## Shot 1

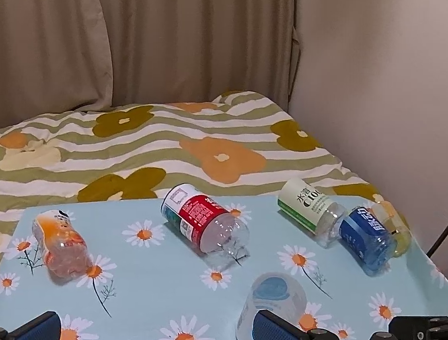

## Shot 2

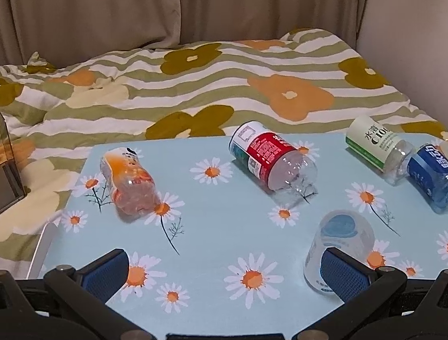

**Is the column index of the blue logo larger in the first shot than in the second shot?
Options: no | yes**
no

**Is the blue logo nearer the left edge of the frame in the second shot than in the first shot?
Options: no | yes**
no

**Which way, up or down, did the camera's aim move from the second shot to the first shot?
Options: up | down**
up

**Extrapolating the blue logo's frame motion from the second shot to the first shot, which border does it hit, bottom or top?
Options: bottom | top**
bottom

